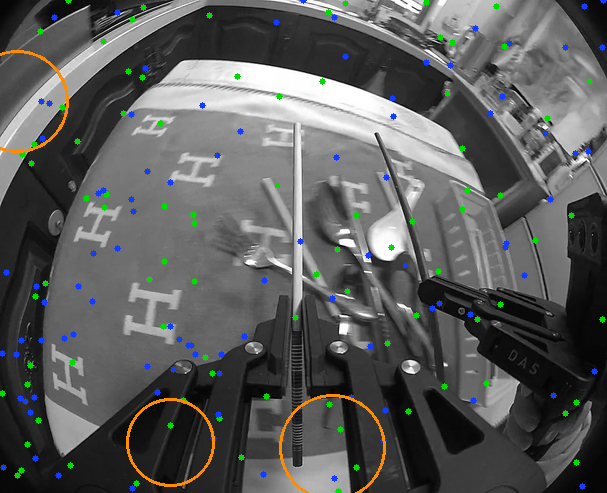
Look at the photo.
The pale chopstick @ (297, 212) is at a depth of 144 mm.
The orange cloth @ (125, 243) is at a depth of 170 mm.
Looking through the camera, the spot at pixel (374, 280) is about 215 mm away.
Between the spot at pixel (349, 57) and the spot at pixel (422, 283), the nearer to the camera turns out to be the spot at pixel (422, 283).
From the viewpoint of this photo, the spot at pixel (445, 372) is 193 mm away.
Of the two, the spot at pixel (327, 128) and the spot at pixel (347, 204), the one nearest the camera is the spot at pixel (347, 204).
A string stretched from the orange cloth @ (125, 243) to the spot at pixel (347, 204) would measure 228 mm.
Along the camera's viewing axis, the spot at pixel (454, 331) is 219 mm out.
